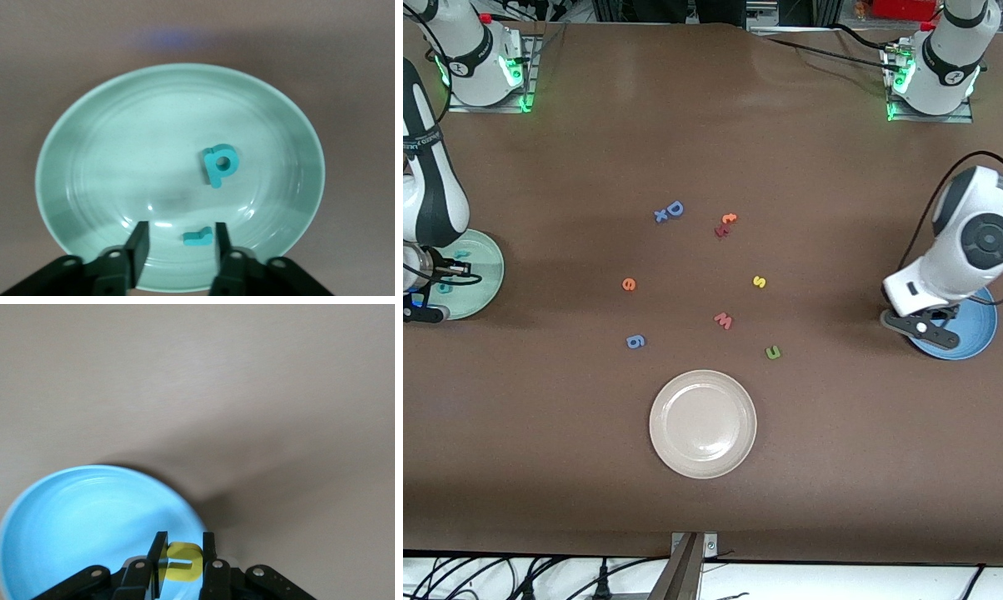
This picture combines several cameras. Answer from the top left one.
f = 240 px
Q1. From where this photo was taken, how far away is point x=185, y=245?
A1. From the viewpoint of this photo, point x=185, y=245 is 0.216 metres away.

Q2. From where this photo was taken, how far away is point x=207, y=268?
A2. From the viewpoint of this photo, point x=207, y=268 is 0.221 metres away.

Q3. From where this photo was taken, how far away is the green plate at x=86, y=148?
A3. From the viewpoint of this photo, the green plate at x=86, y=148 is 0.160 metres away.

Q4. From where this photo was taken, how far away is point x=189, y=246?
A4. From the viewpoint of this photo, point x=189, y=246 is 0.217 metres away.

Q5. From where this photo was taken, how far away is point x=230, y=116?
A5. From the viewpoint of this photo, point x=230, y=116 is 0.161 metres away.

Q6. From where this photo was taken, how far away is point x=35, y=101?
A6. From the viewpoint of this photo, point x=35, y=101 is 0.151 metres away.

